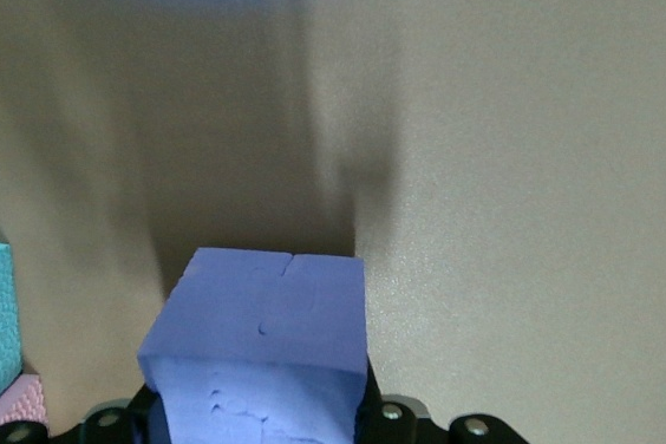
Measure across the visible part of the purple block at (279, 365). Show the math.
Real size ~ 6.0 cm
Endpoints: (141, 365), (366, 365)
Apparent size = 366 - 141 = 225 px
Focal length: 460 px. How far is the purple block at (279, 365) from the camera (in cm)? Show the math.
Depth = focal length * real size / apparent size = 460 * 6.0 / 225 = 12.3 cm
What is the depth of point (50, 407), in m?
0.204
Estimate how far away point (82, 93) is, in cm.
16.4
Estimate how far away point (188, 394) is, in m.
0.124
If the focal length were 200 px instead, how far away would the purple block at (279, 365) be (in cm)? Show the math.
Depth = focal length * real size / apparent size = 200 * 6.0 / 225 = 5.3 cm
